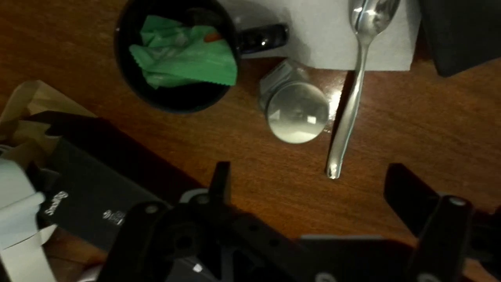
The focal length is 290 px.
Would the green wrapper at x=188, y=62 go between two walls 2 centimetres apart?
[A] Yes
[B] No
B
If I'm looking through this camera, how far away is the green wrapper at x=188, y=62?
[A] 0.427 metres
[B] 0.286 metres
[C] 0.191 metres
C
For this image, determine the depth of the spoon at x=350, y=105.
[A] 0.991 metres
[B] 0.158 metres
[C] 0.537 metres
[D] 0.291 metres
D
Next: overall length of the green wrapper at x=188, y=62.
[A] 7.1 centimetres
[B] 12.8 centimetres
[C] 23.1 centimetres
A
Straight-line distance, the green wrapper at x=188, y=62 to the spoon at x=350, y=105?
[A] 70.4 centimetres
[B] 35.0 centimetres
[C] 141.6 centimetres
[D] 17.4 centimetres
D
